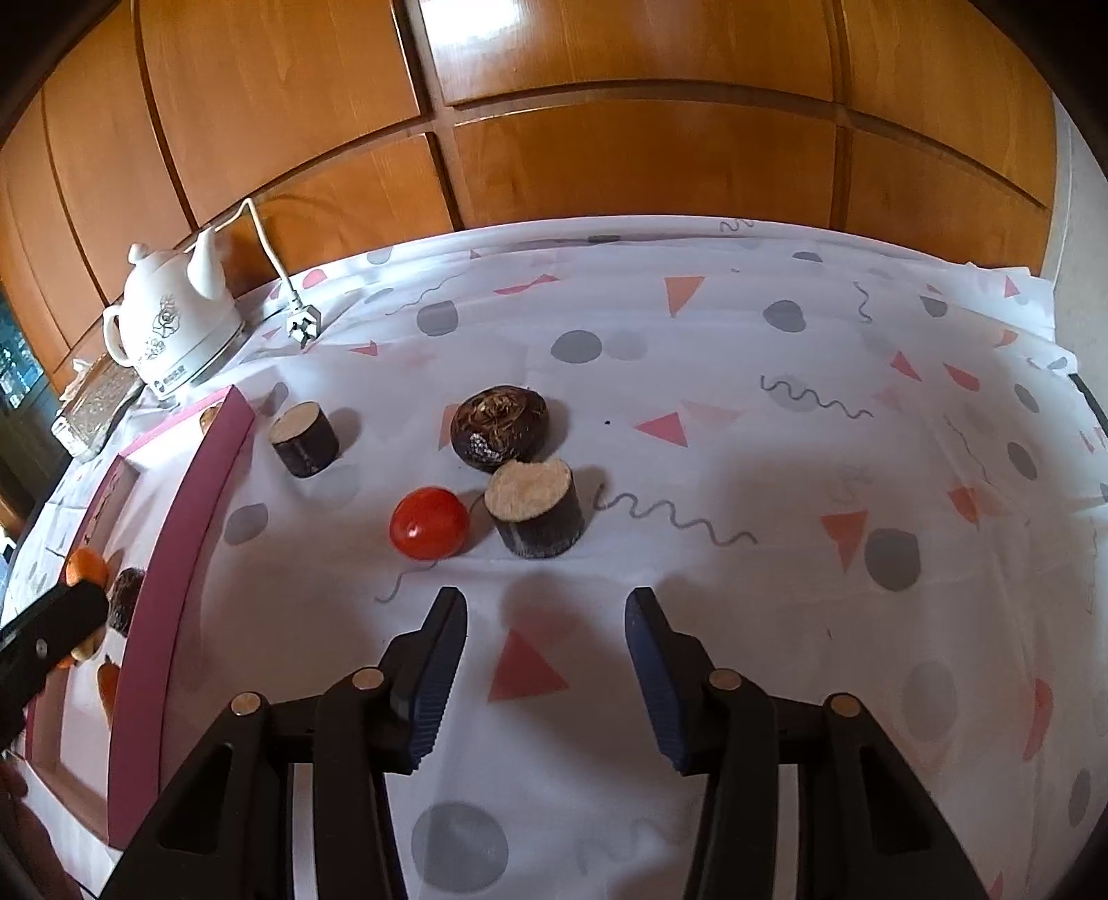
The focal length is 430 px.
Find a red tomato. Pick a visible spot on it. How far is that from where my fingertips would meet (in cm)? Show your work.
Where the fingertips would meet: pixel (548, 600), depth: about 12.9 cm
Red tomato: pixel (428, 523), depth: about 15.5 cm
Forward = object depth - fingertip depth = 15.5 - 12.9 = 2.6 cm
Right of the fingertips: about -4.5 cm
Down from the fingertips: about -2.2 cm
Straight-line distance = sqrt(forward^2 + right^2 + down^2) = sqrt(2.6^2 + (-4.5)^2 + (-2.2)^2) = 5.6 cm
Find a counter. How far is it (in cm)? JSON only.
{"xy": [762, 333], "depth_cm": 22.8}
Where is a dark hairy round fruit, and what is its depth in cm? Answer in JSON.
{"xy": [501, 428], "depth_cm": 17.9}
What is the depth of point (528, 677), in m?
0.128
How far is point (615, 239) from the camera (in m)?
0.343
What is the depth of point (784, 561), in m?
0.140
